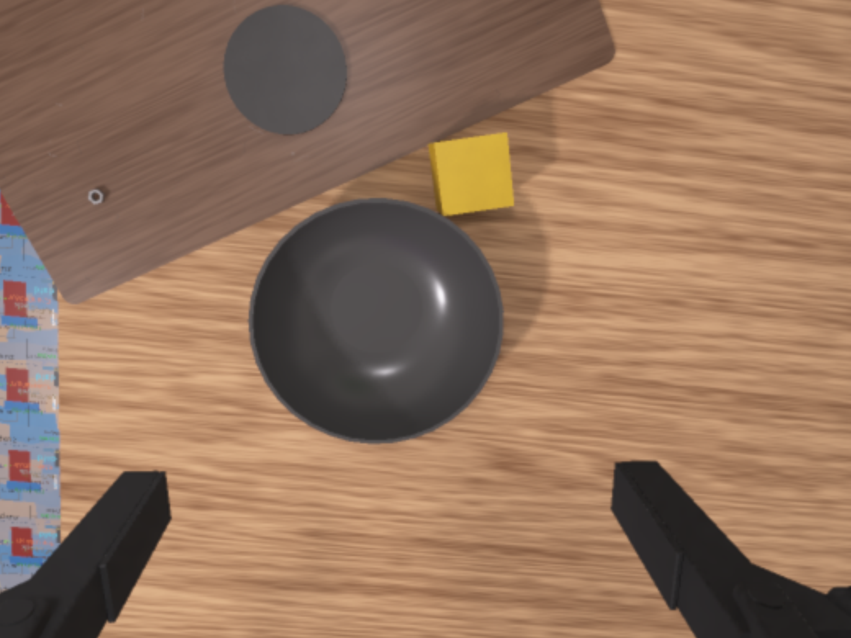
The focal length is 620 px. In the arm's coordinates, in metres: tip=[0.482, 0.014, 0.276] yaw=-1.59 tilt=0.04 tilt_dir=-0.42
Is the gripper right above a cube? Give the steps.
Cube: at (472, 174)
Spot straight below the gripper: (379, 247)
Gap right in the image ≈ 0.062 m
Gap up in the image ≈ 0.055 m
Image right, in the arm's axes = (cos(yaw), sin(yaw)) = (cos(-1.59), sin(-1.59)) = (-0.019, -1.000)
Image up, in the arm's axes = (-sin(yaw), cos(yaw)) = (1.000, -0.019)
Move = gap right × image right + gap up × image up = 0.062 × (-0.019, -1.000) + 0.055 × (1.000, -0.019) = (0.054, -0.063) m
Goal = tip + move = (0.482, 0.014) + (0.054, -0.063) = (0.536, -0.049) m
Distance to move = √(0.054² + (-0.063)²) = 0.083 m
Lined up (within 0.02 m)? 0.083 ≥ 0.02, so no
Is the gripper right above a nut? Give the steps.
Nut: at (92, 197)
Spot straight below the gripper: (379, 247)
Gap right in the image ≈ -0.208 m
Gap up in the image ≈ 0.041 m
Image right, in the arm's axes = (cos(yaw), sin(yaw)) = (cos(-1.59), sin(-1.59)) = (-0.019, -1.000)
Image up, in the arm's axes = (-sin(yaw), cos(yaw)) = (1.000, -0.019)
Move = gap right × image right + gap up × image up = -0.208 × (-0.019, -1.000) + 0.041 × (1.000, -0.019) = (0.045, 0.207) m
Goal = tip + move = (0.482, 0.014) + (0.045, 0.207) = (0.527, 0.221) m
Distance to move = √(0.045² + 0.207²) = 0.212 m
Lined up (within 0.02 m)? 0.212 ≥ 0.02, so no
